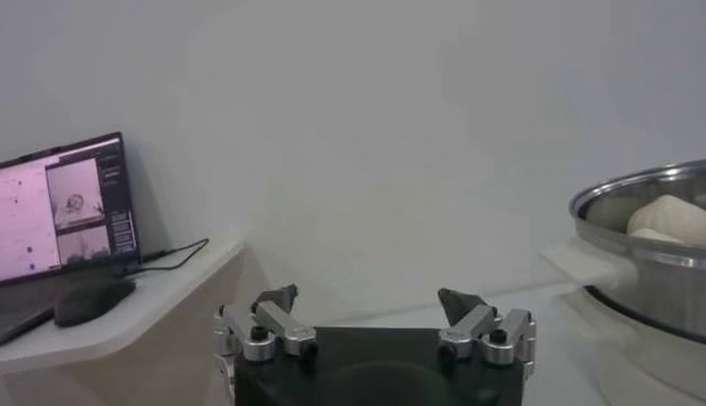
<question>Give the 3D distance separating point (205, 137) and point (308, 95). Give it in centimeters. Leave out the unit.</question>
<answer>21.1</answer>
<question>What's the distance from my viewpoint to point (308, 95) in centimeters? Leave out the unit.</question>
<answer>65.7</answer>
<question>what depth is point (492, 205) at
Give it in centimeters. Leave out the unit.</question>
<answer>66.6</answer>
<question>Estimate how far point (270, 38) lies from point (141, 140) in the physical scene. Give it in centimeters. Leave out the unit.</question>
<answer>31.5</answer>
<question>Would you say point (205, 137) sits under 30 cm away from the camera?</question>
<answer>no</answer>
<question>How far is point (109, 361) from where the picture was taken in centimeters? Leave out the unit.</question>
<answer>77.5</answer>
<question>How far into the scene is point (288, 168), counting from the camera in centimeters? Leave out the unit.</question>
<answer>68.1</answer>
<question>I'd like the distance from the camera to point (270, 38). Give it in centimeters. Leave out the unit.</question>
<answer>64.5</answer>
